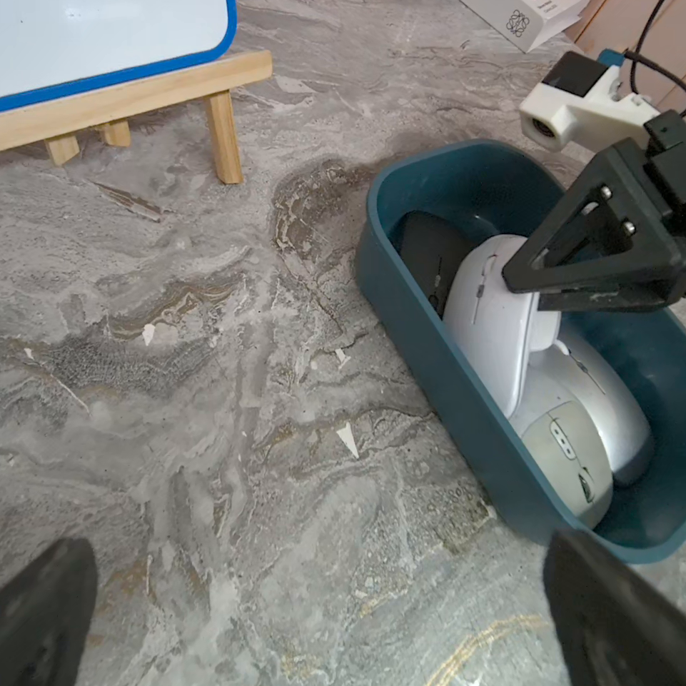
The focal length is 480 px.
fingertips to the white mouse located at 572,362, forward component along the gripper's axis only (inches)? 7.6 in.
Which way, and how far, should the hand shift sideways to be centered on the storage box located at 477,183 (inches)? Right 4.7 in.
How far is the storage box located at 477,183 beyond where the jaws currently end, along the gripper axis (inches)? 11.7 in.
Does the white mouse located at 572,362 lie on the left-hand or right-hand side of the gripper? Right.
